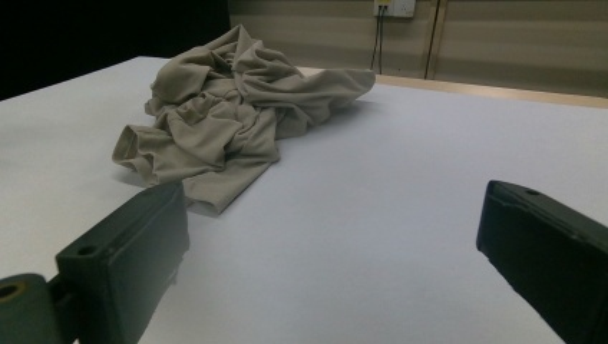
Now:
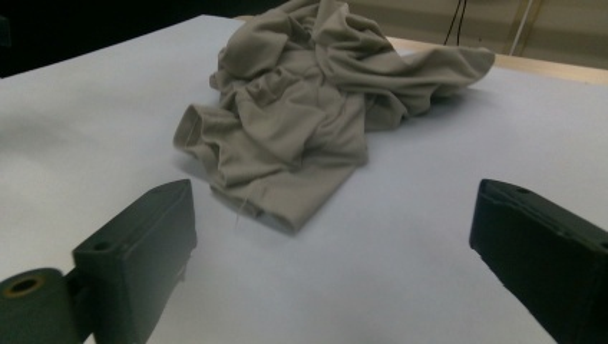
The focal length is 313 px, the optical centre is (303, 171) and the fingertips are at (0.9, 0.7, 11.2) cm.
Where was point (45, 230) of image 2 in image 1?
out of view
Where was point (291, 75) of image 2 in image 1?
[214, 97]
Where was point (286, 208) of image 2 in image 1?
[210, 196]
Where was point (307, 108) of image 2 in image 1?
[226, 120]
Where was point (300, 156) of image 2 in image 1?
[223, 159]
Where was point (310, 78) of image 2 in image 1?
[230, 99]
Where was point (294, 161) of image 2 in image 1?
[217, 162]
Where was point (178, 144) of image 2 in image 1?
[117, 158]
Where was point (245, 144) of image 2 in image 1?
[177, 154]
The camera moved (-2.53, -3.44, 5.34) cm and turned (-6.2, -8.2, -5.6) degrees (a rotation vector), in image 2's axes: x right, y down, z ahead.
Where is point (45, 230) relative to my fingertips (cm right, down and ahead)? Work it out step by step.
Same point in image 1: out of view, so can't triangulate
Estimated depth ≈ 19.5 cm
Right of the camera ≈ -16.3 cm
Down from the camera ≈ 3.7 cm
From the fingertips = (right, down, depth) − fingertips = (-16.3, 3.7, 19.5) − (0.9, 0.7, 11.2) = (-17.2, 3.0, 8.3) cm
Between the fingers? no
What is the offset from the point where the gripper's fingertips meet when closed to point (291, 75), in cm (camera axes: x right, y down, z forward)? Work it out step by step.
Same point in image 1: (214, 97)
Lens distortion: small
Without the rotation = (214, 97) rotated by (6.2, 8.2, 5.6) degrees = (268, 57)
Shift in x = 268 − 291 = -23 px
Pixels from centre = 268 − 303 = -35 px
Depth = (focal length × move right − pixels from centre × move ahead) ÷ shift = (313 × (-2.53) − (-35) × 5.34) ÷ (-23) = (-791.89 − (-186.9)) ÷ (-23) = -604.99 ÷ (-23) = 26.3 cm
Right of the camera = (x − centre x) × depth ÷ focal length = (291 − 303) × 26.3 ÷ 313 = -1.0 cm
Down from the camera = (y − centre y) × depth ÷ focal length = (75 − 171) × 26.3 ÷ 313 = -8.1 cm
From the fingertips = (right, down, depth) − fingertips = (-1.0, -8.1, 26.3) − (0.9, 0.7, 11.2) = (-1.9, -8.8, 15.1) cm
Between the fingers? no
